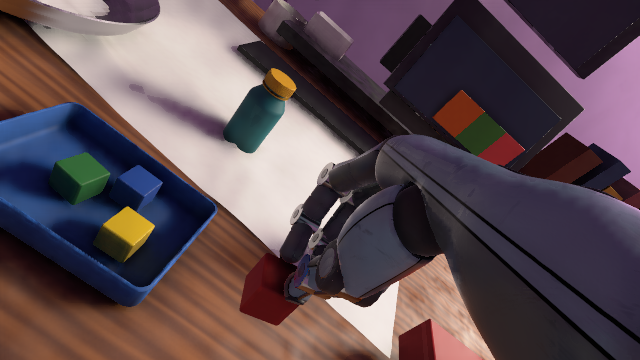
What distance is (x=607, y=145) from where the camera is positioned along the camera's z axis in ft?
4.906

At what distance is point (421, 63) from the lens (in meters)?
0.776

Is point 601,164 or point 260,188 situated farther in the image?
point 601,164

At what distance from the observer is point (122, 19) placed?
475mm

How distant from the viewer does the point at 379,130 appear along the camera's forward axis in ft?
3.390

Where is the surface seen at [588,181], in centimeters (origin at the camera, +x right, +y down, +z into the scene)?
(77.5, 0.4, 93.3)

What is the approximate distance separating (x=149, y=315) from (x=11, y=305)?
83 millimetres

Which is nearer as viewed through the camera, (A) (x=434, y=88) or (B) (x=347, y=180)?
(B) (x=347, y=180)

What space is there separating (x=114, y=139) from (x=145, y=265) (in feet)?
0.434

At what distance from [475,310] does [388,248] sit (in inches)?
1.59

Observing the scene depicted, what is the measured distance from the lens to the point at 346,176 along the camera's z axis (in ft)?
0.598

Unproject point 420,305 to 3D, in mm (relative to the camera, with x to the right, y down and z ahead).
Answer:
(158, 197, 508)

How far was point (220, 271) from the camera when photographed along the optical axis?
319 millimetres

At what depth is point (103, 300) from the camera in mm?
240

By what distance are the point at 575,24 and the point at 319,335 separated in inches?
39.37

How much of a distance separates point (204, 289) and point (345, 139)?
0.508 m

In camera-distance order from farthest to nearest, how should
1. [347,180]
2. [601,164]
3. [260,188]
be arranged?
1. [601,164]
2. [260,188]
3. [347,180]

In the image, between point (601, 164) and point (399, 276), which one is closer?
point (399, 276)

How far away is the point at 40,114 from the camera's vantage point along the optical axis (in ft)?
0.909

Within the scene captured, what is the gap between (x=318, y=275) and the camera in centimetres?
14.1

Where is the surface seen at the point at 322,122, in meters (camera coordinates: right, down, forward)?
(0.006, -0.135, 0.758)

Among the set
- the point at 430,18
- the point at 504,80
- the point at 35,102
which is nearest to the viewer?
the point at 35,102

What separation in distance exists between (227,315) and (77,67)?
329 millimetres
